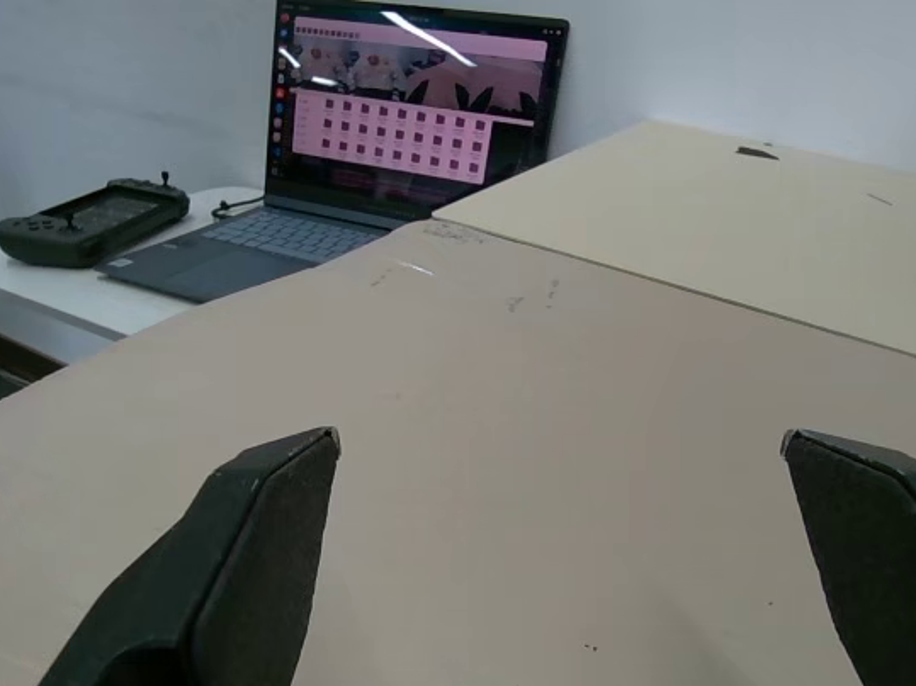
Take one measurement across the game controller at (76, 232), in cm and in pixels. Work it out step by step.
Real span ≈ 17.8 cm
Edge pixels: (10, 256), (184, 194)
Apparent span = √((184 − 10)² + (256 − 194)²) = 185 px
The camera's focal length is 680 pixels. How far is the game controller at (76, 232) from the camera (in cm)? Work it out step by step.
Depth = focal length × real span / apparent span = 680 × 17.8 / 185 = 65.4 cm
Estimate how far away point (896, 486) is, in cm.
7.6
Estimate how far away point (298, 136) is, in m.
0.755
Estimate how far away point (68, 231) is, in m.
0.581
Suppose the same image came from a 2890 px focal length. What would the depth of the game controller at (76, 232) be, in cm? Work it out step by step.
Depth = focal length × real span / apparent span = 2890 × 17.8 / 185 = 278.1 cm
